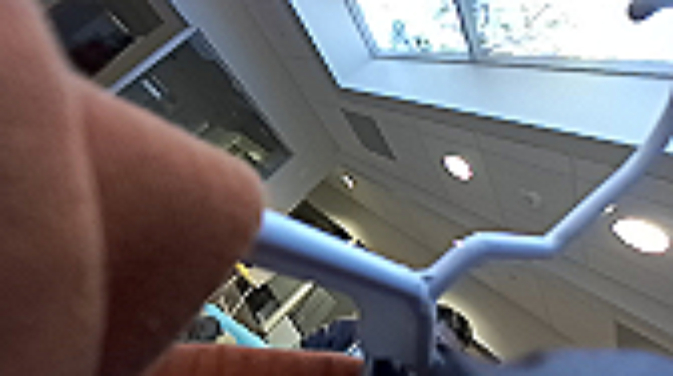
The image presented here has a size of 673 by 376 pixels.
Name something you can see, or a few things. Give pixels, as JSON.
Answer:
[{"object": "garment", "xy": [106, 202]}, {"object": "white hanger", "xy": [402, 302]}]

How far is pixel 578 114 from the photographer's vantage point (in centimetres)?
178.8

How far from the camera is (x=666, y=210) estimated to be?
1.63 m

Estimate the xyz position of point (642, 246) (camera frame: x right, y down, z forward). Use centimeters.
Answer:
(162.4, 25.2, 186.2)

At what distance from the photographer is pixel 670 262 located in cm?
181.3

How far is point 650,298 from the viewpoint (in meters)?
2.09

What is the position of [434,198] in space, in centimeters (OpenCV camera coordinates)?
(95.5, 0.1, 333.5)

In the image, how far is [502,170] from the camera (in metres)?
2.34

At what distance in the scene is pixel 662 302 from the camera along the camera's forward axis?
2.04 meters

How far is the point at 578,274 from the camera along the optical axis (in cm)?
236.3

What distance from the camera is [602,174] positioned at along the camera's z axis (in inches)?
68.57

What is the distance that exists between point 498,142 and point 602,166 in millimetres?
579

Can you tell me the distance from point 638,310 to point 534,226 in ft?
2.38

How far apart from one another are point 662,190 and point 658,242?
1.174 ft
